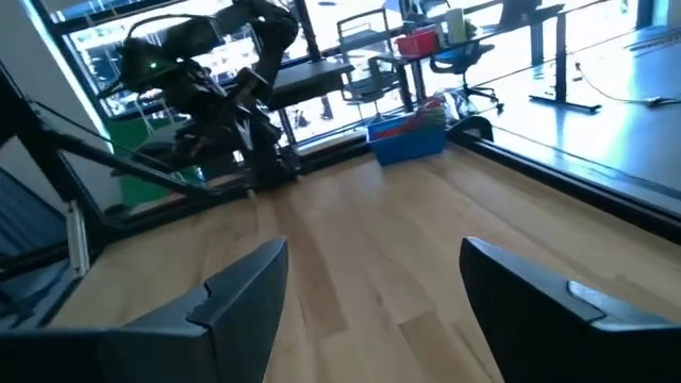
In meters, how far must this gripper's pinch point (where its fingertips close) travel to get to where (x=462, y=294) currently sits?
0.275

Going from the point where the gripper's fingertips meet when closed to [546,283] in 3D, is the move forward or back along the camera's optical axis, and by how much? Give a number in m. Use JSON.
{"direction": "back", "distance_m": 0.035}

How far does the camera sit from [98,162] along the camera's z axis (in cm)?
65.7

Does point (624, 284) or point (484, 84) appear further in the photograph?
point (484, 84)

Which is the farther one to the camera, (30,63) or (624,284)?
(30,63)

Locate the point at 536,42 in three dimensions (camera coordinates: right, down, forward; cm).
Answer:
(206.7, -165.1, 374.1)

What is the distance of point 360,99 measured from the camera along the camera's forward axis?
11.109 feet

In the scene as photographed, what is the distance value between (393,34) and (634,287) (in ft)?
11.142

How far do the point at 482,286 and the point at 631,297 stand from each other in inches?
11.69

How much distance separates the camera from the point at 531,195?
0.470 m

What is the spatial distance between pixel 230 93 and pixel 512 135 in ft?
8.762

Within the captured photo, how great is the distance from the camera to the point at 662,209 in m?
0.354

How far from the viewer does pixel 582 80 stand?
3.362 meters

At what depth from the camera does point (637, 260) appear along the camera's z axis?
0.326 meters

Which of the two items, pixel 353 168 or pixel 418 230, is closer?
pixel 418 230

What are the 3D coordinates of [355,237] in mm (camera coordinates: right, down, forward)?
(12, 64, 490)

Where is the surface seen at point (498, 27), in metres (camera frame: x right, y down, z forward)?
(1.124, -1.238, 2.556)

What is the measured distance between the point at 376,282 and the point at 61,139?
0.623m

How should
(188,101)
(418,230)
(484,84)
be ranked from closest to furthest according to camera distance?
(418,230) → (188,101) → (484,84)

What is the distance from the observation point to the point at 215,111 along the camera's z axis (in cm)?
55.6

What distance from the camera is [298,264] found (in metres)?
0.468

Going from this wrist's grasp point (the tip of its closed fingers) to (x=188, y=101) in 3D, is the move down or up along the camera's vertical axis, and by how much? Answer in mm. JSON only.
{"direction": "up", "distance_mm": 161}

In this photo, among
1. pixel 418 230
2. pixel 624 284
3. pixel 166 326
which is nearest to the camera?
pixel 166 326

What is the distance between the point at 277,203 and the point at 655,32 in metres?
5.131

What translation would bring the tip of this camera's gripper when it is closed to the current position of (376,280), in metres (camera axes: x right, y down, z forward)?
(0.022, 0.083, 0.291)

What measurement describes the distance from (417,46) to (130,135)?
101.16 inches

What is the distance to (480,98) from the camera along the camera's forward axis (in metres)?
3.627
